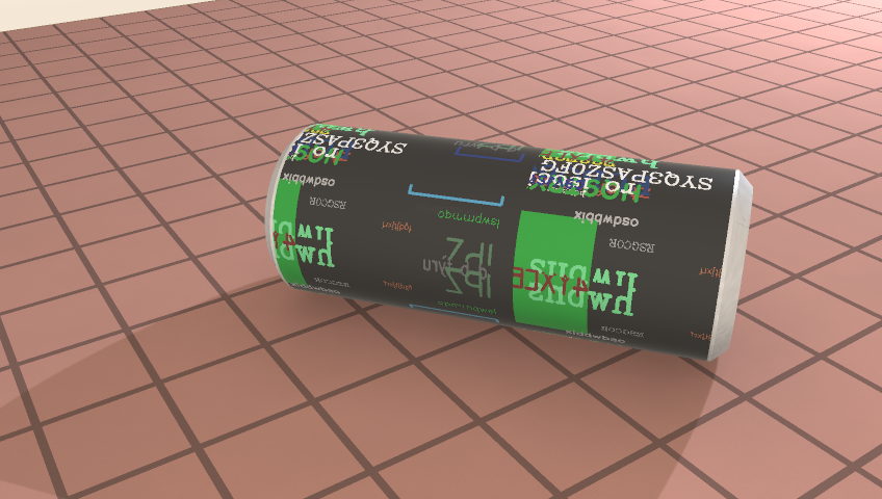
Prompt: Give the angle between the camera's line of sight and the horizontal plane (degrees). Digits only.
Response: 29

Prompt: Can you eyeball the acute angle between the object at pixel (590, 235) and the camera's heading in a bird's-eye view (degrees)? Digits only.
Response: 70

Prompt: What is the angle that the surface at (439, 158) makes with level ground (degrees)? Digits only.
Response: 16

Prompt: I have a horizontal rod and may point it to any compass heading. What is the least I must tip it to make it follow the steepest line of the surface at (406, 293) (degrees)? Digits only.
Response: 67

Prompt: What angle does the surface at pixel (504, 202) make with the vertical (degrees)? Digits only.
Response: 47

